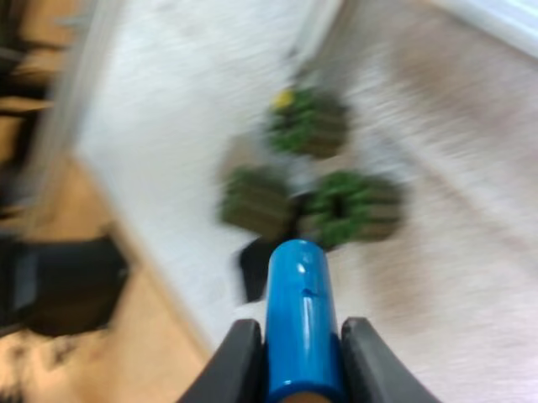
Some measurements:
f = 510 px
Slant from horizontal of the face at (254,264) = 6 degrees
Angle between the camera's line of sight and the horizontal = 43 degrees
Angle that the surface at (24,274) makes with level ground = 68 degrees
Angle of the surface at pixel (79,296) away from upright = 8 degrees
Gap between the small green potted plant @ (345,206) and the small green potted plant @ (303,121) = 1 inch
